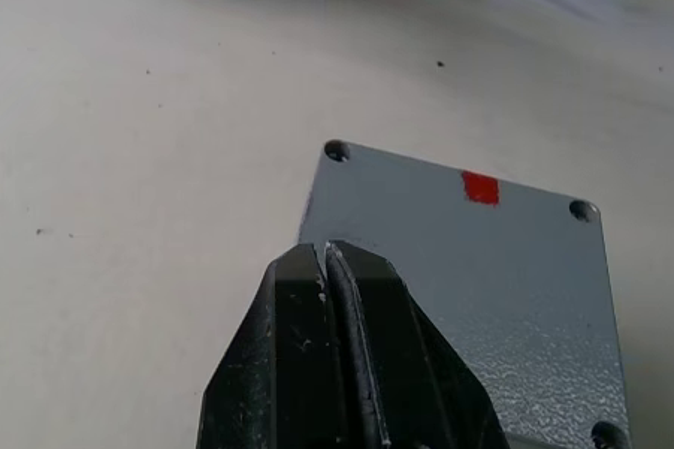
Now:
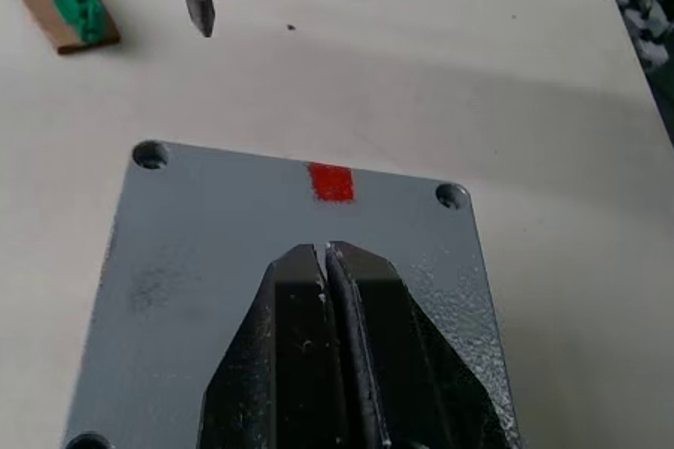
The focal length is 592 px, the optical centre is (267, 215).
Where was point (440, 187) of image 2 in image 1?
[573, 203]
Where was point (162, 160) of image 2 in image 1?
[345, 156]
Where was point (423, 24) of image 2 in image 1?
[565, 70]
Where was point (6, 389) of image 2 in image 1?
[192, 327]
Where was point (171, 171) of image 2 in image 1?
[352, 165]
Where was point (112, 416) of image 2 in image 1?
hidden
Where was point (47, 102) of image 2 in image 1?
[231, 109]
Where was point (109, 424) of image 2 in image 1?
hidden
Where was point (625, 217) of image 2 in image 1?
out of view
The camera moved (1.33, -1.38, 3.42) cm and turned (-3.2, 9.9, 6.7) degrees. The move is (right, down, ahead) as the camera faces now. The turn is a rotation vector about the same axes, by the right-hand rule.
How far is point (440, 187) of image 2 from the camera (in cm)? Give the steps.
Match in image 1: (573, 203)
Lens distortion: small
Without the rotation = (573, 203) rotated by (3.2, -9.9, -6.7) degrees = (449, 144)
Parallax in y = 144 - 187 = -43 px
Pixels from centre = 144 - 215 = -71 px
Depth = (focal length · move down - pixels from centre · move ahead) / parallax = (592 · (-1.38) - (-71) · 3.42) / (-43) = (-816.96 - (-242.82)) / (-43) = -574.14 / (-43) = 13.4 cm
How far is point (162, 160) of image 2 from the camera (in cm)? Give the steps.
Match in image 1: (345, 156)
Lens distortion: small
Without the rotation = (345, 156) rotated by (3.2, -9.9, -6.7) degrees = (233, 120)
Parallax in x = 233 - 162 = 71 px
Pixels from centre = 233 - 267 = -34 px
Depth = (focal length · move right - pixels from centre · move ahead) / parallax = (592 · 1.33 - (-34) · 3.42) / 71 = (787.36 - (-116.28)) / 71 = 903.64 / 71 = 12.7 cm
